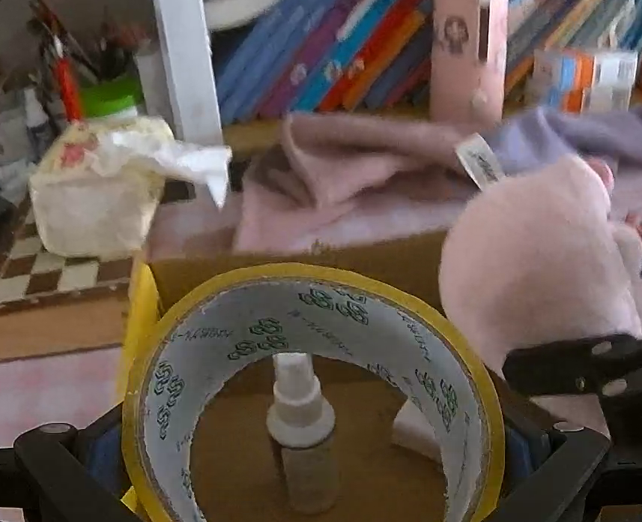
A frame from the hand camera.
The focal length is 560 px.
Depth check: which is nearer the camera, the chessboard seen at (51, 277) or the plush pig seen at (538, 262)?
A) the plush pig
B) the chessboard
A
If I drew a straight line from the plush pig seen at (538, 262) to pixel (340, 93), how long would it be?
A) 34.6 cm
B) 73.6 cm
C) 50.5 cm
C
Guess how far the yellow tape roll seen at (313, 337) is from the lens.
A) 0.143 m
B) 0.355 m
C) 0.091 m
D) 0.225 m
A
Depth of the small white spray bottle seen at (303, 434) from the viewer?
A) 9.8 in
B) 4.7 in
A
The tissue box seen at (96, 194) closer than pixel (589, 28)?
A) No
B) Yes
B
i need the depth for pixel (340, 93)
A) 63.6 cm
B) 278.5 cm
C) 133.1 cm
A
